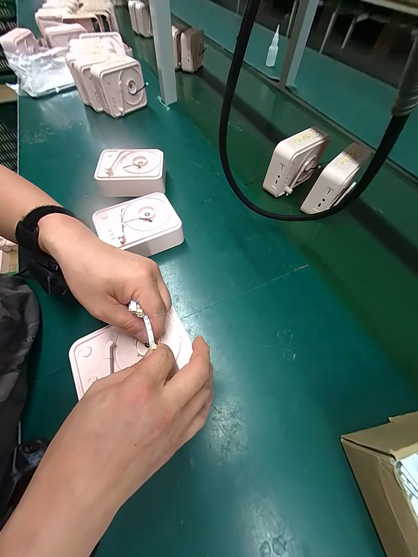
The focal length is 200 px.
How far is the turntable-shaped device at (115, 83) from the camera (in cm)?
54.7
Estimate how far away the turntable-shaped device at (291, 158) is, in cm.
41.1
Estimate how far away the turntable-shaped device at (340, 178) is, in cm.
37.1
